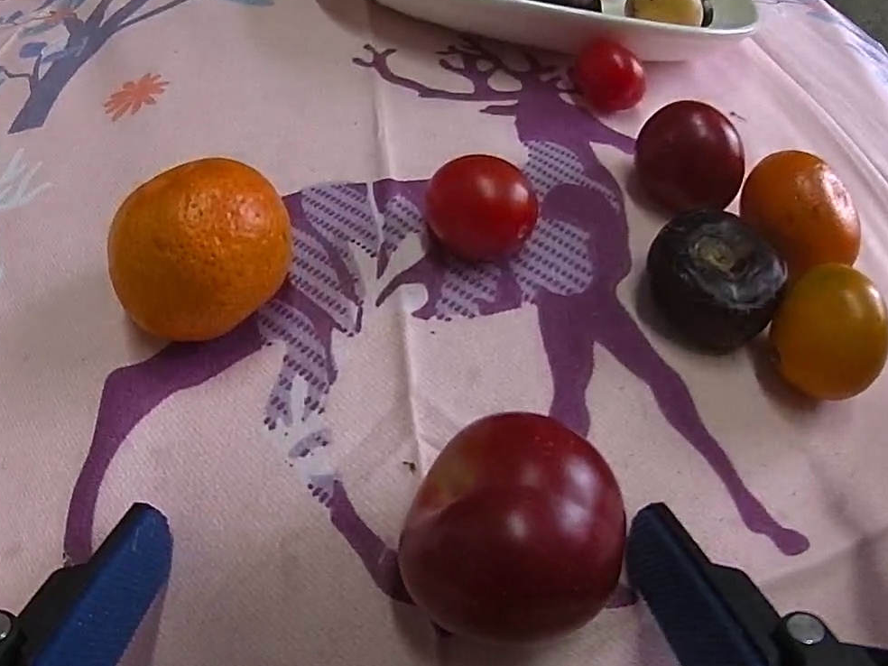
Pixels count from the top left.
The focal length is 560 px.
Which has less clearance from the photo's top edge, the dark red plum or the dark purple fruit at pixel (x=715, y=281)?
Options: the dark red plum | the dark purple fruit

the dark purple fruit

Would shifting the dark red plum a little to the left in the picture bring it closer to the dark purple fruit at pixel (x=715, y=281) there?
Options: yes | no

no

If some code reports x(the dark purple fruit at pixel (x=715, y=281)) > x(the dark red plum) for this photo, which way across the image, right or left, does its x-axis run?
Options: left | right

right

